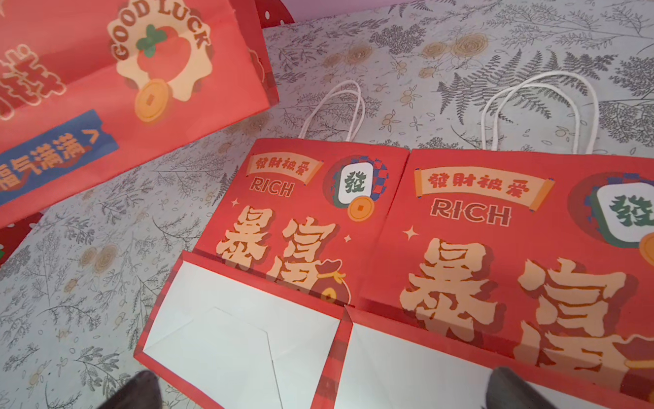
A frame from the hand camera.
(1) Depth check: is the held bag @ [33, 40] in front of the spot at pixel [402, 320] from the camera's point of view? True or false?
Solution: true
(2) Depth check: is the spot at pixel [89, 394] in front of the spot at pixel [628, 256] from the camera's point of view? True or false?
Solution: false
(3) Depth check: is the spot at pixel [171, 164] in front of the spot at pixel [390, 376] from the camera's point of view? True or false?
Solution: false
